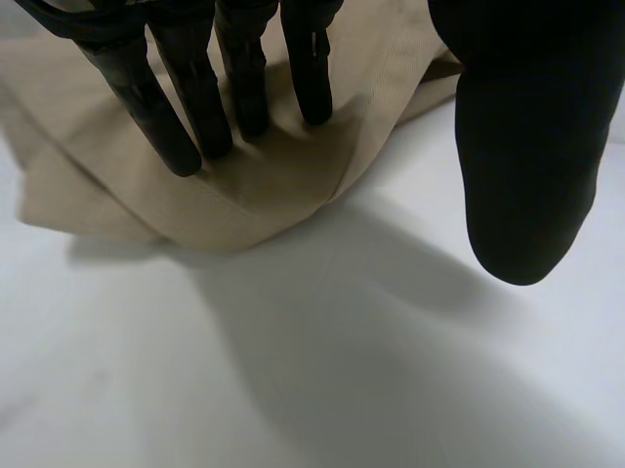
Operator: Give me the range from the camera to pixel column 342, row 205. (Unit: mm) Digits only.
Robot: 263
